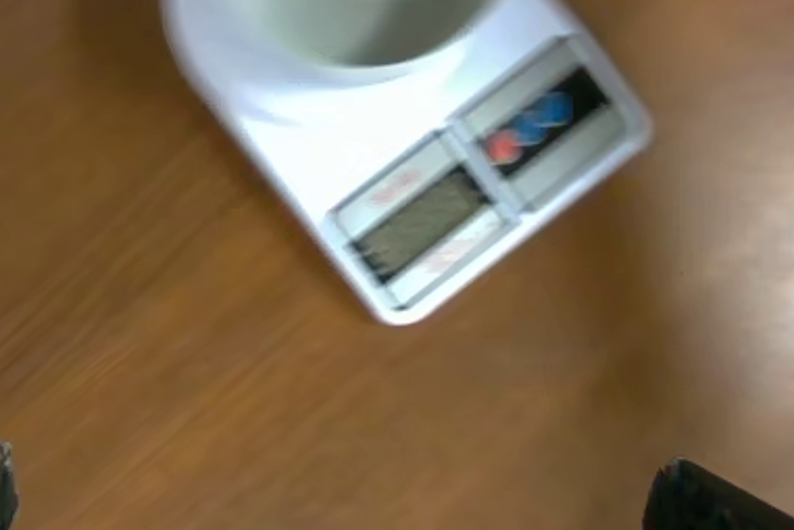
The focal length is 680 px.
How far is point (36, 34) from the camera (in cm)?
34.1
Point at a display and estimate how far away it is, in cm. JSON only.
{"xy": [407, 236], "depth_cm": 30.4}
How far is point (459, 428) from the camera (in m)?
0.31
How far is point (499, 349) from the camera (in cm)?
31.5
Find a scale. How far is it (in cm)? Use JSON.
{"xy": [426, 165], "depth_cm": 30.6}
